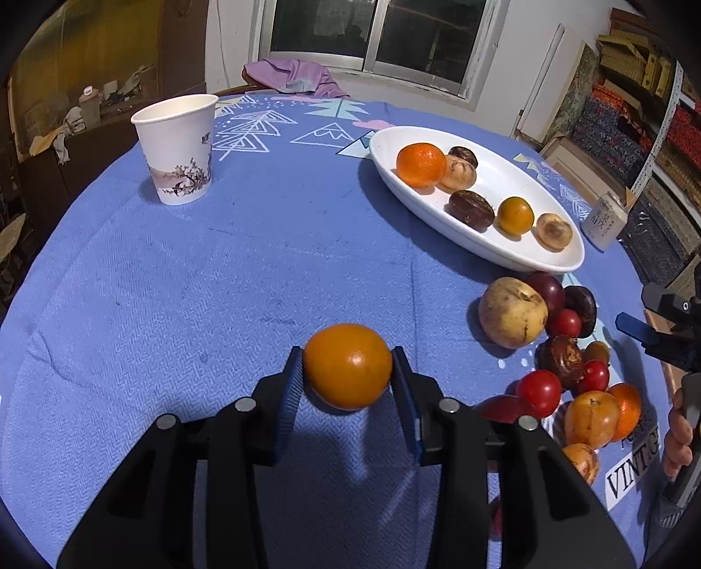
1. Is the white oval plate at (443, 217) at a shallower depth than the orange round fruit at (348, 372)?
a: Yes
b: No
b
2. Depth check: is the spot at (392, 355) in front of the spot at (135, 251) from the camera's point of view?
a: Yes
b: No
a
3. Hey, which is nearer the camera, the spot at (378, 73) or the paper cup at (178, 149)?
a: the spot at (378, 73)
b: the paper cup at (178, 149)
b
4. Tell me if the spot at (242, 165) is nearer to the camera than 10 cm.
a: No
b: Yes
a
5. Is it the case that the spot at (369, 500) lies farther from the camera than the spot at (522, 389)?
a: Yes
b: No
b
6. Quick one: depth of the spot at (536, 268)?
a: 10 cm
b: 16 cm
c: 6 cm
b
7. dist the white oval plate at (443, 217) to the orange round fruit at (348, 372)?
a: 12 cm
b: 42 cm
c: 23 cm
a
